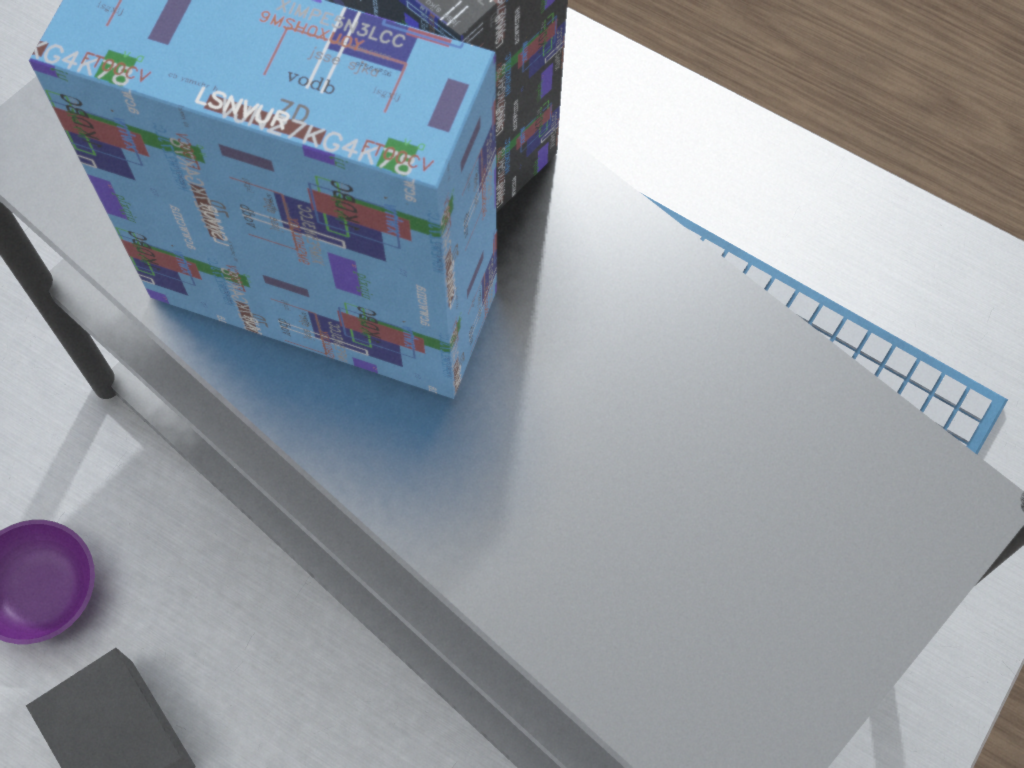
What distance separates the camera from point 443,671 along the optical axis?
933 mm

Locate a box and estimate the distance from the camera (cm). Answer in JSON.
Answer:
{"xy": [107, 720], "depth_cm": 89.2}

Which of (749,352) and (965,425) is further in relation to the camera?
(965,425)

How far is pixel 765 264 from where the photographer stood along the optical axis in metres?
1.044

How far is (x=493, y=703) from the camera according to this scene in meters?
0.787

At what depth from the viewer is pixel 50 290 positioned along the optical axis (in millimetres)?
865

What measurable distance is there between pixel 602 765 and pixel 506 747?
0.161 m

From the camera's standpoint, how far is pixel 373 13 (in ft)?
1.964

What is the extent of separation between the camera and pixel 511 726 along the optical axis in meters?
0.921

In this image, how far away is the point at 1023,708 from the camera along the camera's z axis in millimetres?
1575

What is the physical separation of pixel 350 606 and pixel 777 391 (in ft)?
1.231

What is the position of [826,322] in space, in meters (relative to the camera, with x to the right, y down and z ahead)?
(0.218, -0.043, 1.025)

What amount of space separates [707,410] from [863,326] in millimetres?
384

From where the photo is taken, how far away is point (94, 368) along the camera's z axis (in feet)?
3.186

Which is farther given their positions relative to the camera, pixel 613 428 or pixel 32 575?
pixel 32 575

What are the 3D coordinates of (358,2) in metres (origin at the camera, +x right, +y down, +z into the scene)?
(-0.062, -0.155, 0.601)

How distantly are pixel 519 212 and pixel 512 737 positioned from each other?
0.363 m
